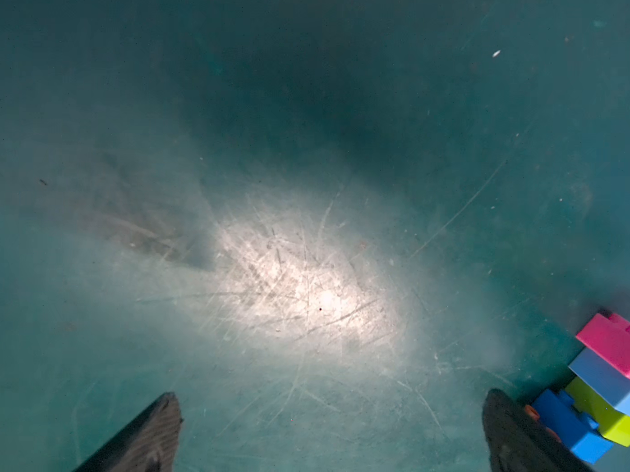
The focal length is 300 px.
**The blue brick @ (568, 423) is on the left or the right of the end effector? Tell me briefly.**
The blue brick @ (568, 423) is positioned to the gripper's right.

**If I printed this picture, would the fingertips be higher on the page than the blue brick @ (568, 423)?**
Yes.

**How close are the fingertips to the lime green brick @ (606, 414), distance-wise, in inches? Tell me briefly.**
The gap from the gripper tips to the lime green brick @ (606, 414) is around 8.2 in.

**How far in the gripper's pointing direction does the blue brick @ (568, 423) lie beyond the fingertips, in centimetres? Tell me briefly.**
The axial distance from the jaws to the blue brick @ (568, 423) is 5.5 cm.

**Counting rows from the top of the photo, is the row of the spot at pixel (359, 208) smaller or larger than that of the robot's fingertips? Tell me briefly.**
The row number is smaller for the spot at pixel (359, 208).

